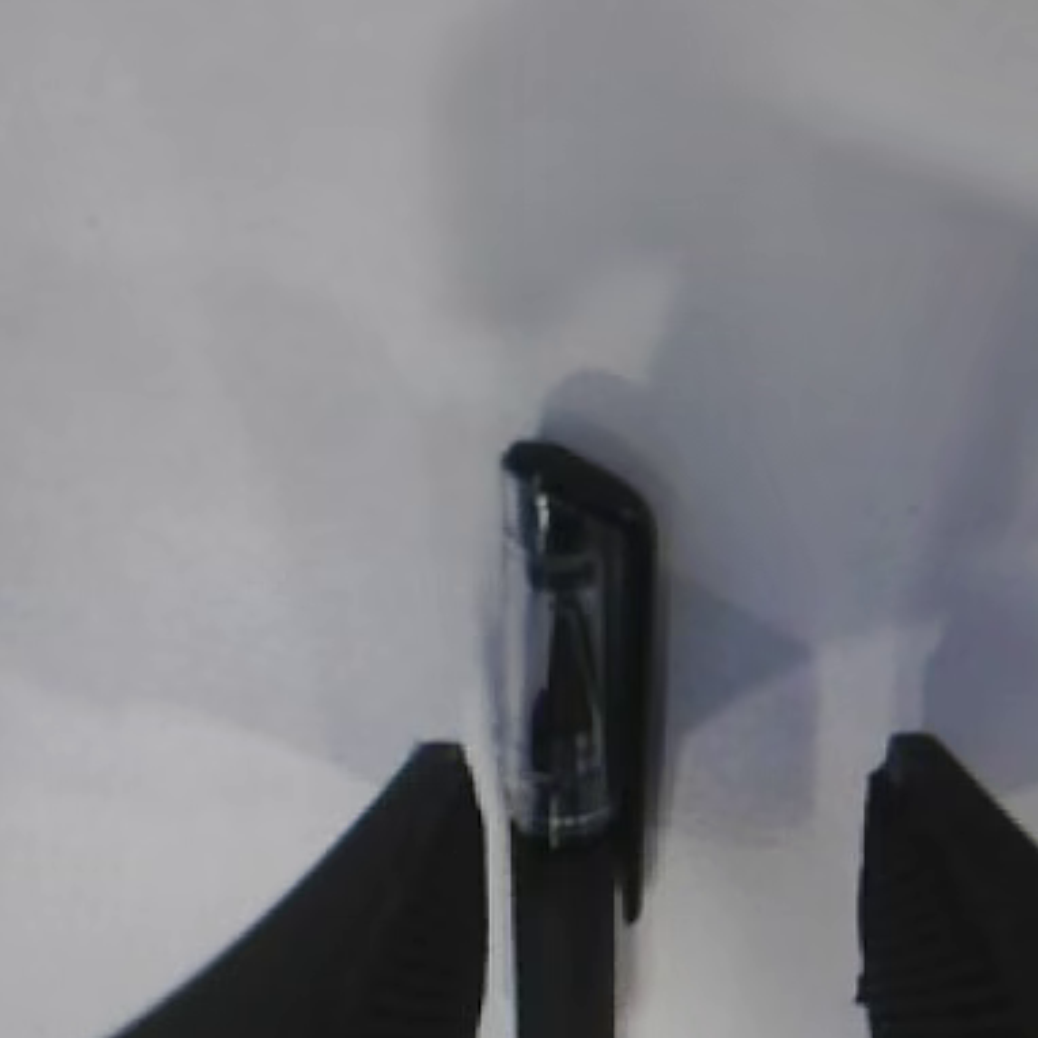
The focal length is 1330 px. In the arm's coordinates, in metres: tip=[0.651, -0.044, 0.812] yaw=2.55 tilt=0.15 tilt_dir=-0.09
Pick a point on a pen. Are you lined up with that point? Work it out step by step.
Pen: at (566, 781)
Going straight down, the gripper lands at: (672, 734)
Gap right in the image ≈ -0.009 m
Gap up in the image ≈ -0.001 m
Image right, in the arm's axes = (cos(yaw), sin(yaw)) = (cos(2.55), sin(2.55)) = (-0.830, 0.558)
Image up, in the arm's axes = (-sin(yaw), cos(yaw)) = (-0.558, -0.830)
Move = gap right · image right + gap up · image up = -0.009 · (-0.830, 0.558) + (-0.001) · (-0.558, -0.830) = (0.008, -0.004) m
New position = tip + move = (0.651, -0.044) + (0.008, -0.004) = (0.659, -0.048) m
Length of the move = √(0.008² + (-0.004)²) = 0.009 m
Lined up (within 0.02 m)? 0.009 < 0.02, so yes
